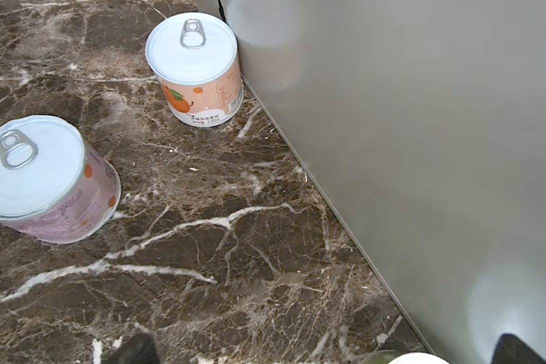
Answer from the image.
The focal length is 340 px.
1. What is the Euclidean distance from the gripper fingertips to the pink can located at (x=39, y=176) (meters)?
0.243 m.
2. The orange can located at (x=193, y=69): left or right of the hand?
Left.
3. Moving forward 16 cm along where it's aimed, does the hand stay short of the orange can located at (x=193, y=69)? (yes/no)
Yes.
